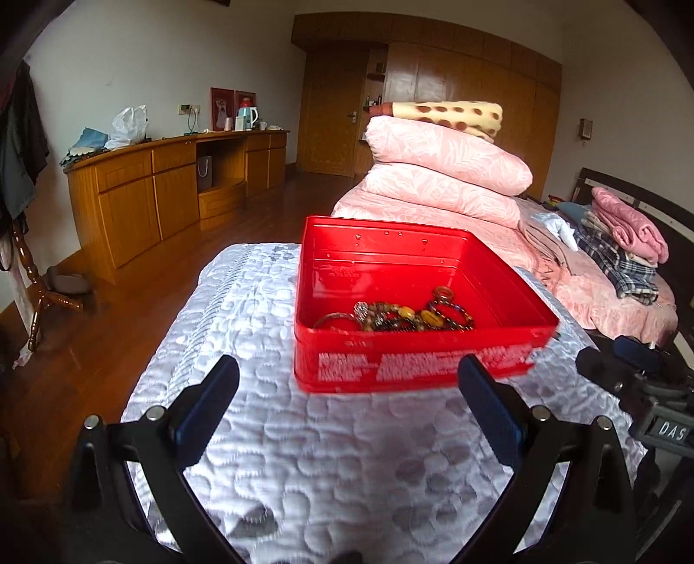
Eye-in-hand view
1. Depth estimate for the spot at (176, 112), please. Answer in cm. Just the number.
143.3
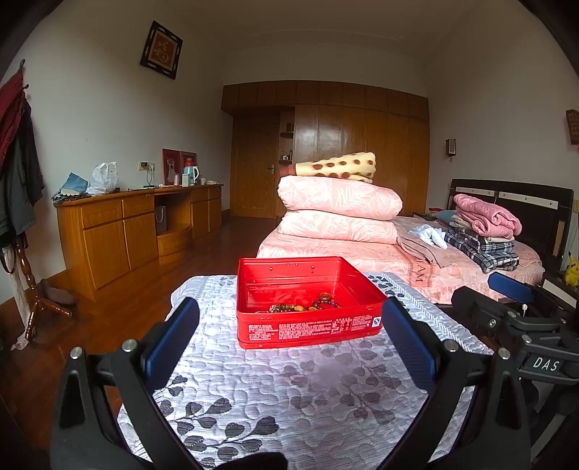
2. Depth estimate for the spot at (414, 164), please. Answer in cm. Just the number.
316.0
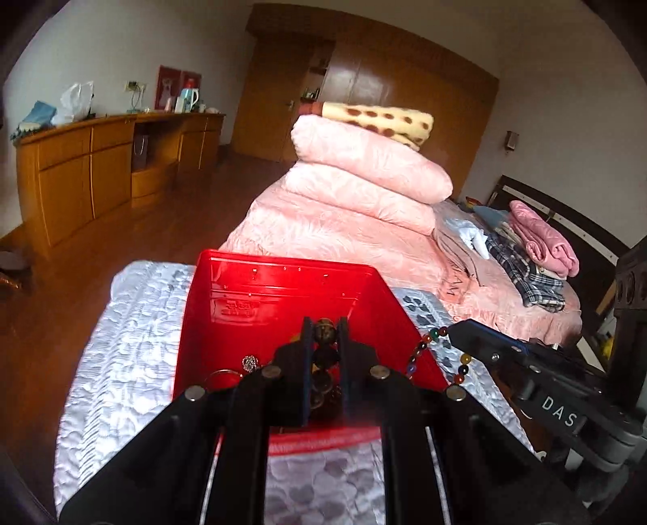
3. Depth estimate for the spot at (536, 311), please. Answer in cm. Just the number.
82.4
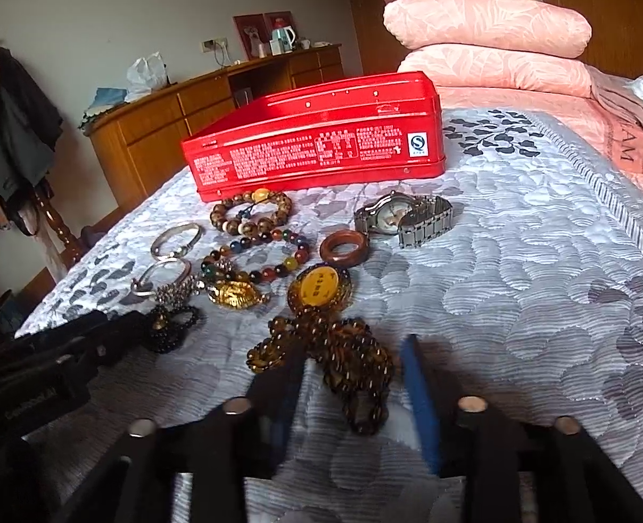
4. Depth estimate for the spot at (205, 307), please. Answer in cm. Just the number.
18.7
